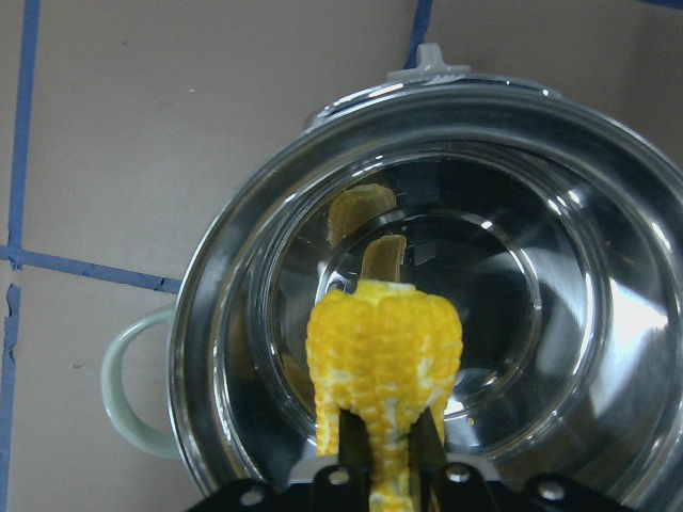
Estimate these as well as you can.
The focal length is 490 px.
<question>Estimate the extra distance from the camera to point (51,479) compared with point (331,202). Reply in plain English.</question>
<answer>Point (51,479) sits 0.107 metres further back.</answer>
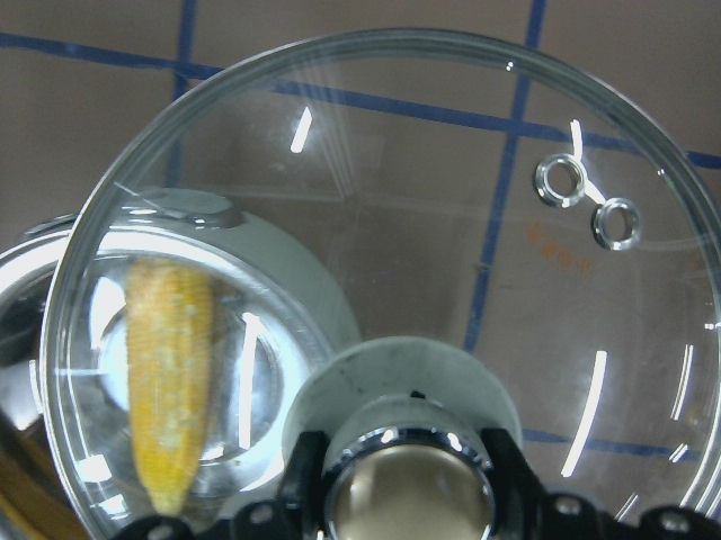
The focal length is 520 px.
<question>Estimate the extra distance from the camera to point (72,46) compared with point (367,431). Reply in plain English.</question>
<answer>Point (72,46) sits 0.238 metres further back.</answer>
